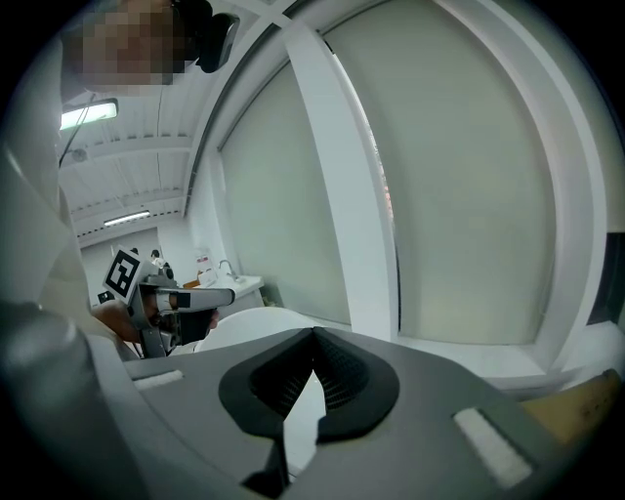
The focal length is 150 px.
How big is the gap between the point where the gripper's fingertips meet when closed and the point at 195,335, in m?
0.201

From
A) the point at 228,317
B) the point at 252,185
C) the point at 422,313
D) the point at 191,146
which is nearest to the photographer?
the point at 422,313

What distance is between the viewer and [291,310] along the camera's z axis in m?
1.336

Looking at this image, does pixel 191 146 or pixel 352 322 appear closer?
pixel 352 322

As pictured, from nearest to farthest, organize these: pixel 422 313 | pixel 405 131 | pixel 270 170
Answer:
pixel 405 131 → pixel 422 313 → pixel 270 170

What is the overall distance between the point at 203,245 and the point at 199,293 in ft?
10.797

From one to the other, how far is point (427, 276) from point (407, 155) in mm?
563

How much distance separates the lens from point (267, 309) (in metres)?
1.038

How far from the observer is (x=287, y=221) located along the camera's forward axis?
1077mm

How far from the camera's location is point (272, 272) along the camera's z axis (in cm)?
137.7

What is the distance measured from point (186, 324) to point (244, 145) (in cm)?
170.6

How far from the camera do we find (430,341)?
0.611 meters

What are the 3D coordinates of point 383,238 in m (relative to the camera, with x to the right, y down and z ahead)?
(0.272, -0.053, 0.531)

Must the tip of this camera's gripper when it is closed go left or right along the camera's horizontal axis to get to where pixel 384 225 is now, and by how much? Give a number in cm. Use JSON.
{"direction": "right", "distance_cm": 29.3}

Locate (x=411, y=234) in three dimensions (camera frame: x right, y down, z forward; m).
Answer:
(0.457, -0.082, 0.601)

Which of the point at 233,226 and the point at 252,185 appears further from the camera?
the point at 233,226

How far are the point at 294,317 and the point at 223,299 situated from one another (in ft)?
2.844

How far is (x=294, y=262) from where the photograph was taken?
113.9 cm

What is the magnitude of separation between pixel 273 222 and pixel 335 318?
896 millimetres

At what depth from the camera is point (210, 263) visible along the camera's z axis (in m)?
2.458

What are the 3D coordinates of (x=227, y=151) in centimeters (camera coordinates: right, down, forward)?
(-109.6, -130.0, 152.9)

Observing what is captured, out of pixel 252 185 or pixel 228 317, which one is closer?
pixel 228 317

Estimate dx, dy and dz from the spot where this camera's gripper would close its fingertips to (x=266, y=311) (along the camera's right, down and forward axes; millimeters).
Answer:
(-335, 382, 923)

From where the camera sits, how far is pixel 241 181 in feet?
4.599

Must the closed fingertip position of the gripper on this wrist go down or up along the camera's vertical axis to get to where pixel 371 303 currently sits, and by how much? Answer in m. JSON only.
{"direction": "down", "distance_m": 0.176}

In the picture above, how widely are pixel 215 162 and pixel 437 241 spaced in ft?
8.264

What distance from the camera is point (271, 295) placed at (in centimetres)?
150.4
